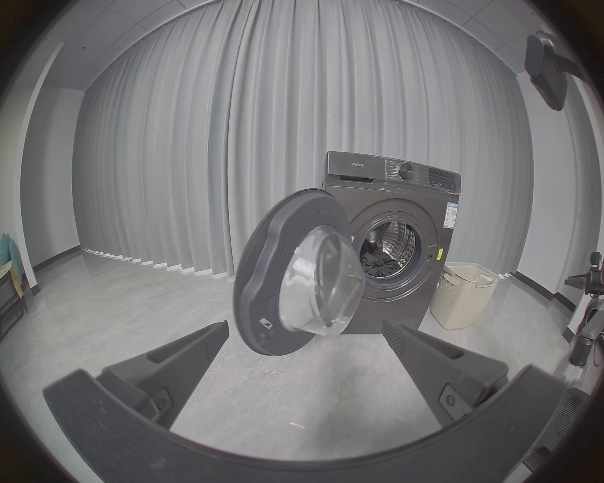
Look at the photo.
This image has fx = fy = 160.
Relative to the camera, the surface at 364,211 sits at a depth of 0.579m.
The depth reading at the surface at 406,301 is 0.671m.
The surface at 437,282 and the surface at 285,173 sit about 1.066m from each other.
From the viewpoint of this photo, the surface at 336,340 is 0.737m away.
